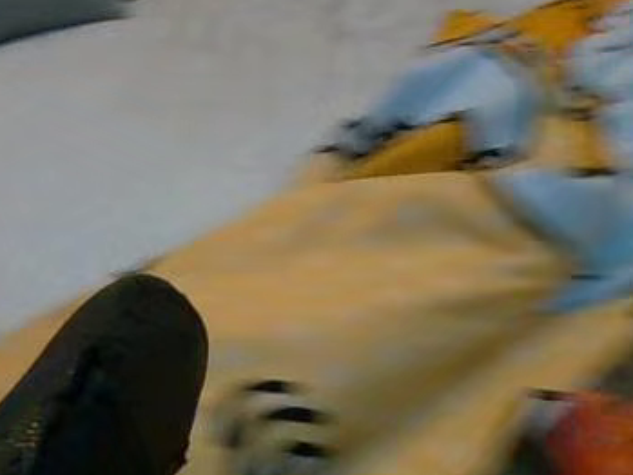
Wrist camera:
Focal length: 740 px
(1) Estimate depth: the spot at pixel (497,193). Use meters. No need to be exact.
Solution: 0.32
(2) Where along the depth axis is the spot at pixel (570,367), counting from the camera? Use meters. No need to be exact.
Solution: 0.27
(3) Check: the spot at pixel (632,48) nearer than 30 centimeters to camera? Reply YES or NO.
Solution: NO
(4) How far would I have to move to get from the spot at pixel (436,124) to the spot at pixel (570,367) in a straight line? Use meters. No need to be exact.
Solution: 0.17
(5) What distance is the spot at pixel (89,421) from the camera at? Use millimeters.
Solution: 72
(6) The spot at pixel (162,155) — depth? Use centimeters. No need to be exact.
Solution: 66
